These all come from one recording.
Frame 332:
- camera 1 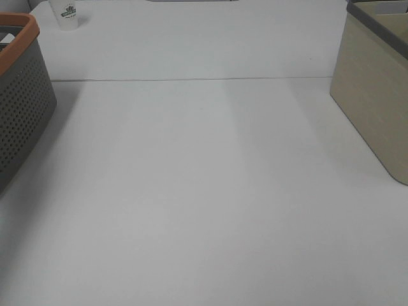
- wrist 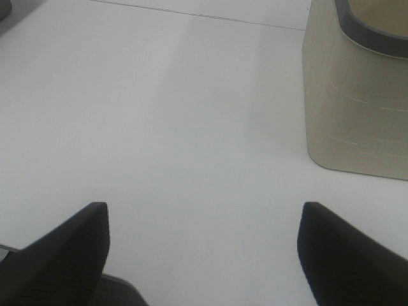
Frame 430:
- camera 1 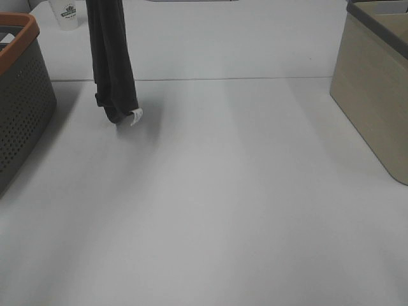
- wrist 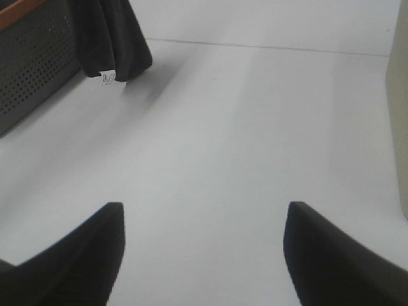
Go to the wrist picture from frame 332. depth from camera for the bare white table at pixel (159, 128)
18.3 in.

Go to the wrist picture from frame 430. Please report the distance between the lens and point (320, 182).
16.5 in.

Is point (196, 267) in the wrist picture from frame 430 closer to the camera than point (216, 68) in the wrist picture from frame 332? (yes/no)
Yes.

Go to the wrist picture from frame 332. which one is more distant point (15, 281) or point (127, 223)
Point (127, 223).

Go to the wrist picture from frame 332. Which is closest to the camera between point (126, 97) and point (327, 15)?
Point (327, 15).

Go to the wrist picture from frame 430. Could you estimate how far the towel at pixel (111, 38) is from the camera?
19.6 in.

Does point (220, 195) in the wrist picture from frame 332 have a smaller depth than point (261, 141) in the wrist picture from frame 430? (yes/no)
Yes.

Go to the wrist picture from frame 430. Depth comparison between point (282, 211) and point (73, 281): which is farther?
Point (282, 211).

